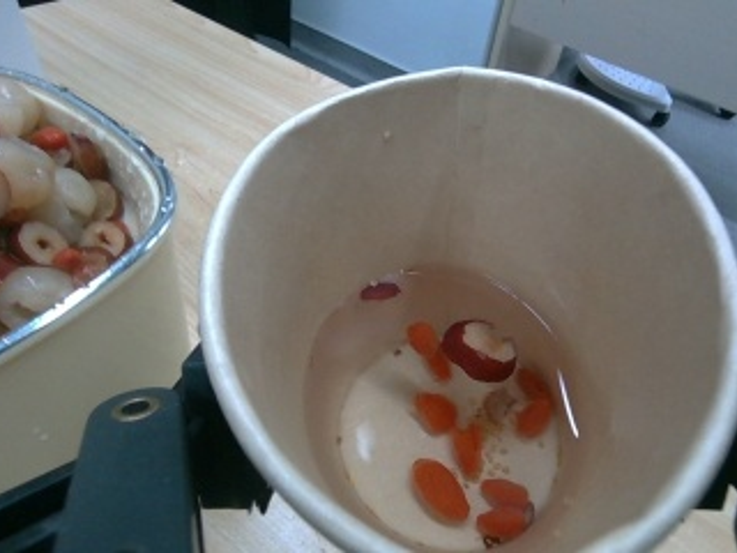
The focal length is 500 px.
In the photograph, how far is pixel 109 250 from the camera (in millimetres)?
164

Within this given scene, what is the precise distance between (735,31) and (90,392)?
4.575 ft

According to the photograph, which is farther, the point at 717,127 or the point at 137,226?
the point at 717,127

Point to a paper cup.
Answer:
(468, 263)

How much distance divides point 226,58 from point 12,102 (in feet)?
1.147

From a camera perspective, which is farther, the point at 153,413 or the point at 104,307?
the point at 104,307

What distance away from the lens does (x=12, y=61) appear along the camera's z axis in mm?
304

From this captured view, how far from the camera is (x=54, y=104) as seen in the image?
18.6cm

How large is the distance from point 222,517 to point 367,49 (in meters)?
1.738

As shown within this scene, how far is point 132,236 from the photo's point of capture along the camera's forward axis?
17.4cm

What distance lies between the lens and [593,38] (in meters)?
1.254

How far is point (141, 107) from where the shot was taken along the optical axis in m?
0.422

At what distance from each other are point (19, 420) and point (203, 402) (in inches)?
3.43

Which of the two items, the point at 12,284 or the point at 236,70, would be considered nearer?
the point at 12,284

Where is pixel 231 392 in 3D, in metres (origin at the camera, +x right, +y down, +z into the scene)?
(-0.017, 0.015, 0.064)

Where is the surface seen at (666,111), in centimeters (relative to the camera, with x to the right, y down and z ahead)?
(103.5, -57.3, 166.1)

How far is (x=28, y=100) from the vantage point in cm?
18.4

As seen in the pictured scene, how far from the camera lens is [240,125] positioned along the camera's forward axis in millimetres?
416
